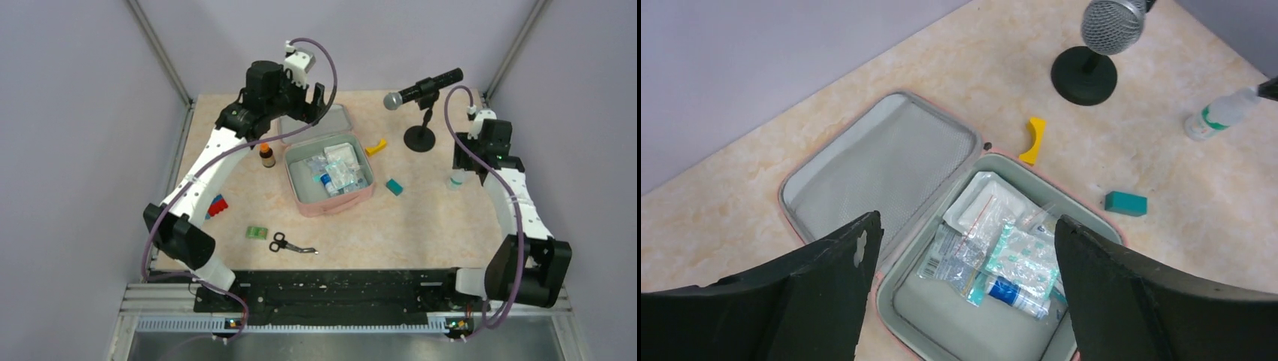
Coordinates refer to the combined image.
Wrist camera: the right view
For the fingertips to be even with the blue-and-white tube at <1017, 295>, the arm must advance 7.1 centimetres.
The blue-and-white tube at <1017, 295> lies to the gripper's right.
